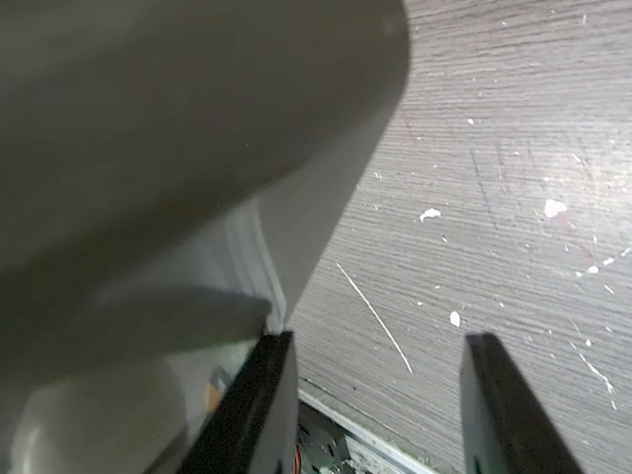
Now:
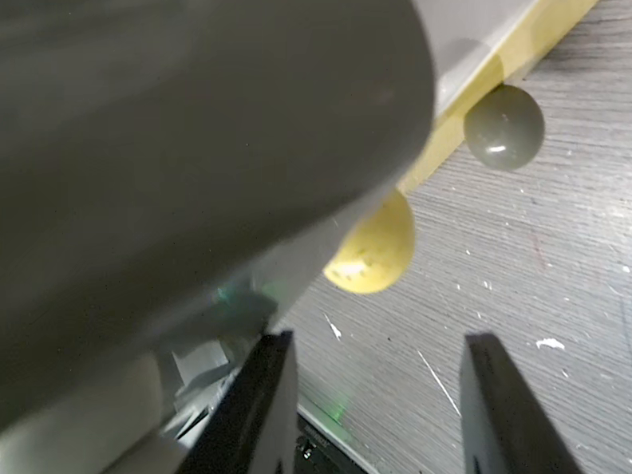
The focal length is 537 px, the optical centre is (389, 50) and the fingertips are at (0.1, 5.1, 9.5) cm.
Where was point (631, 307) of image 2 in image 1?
[479, 156]
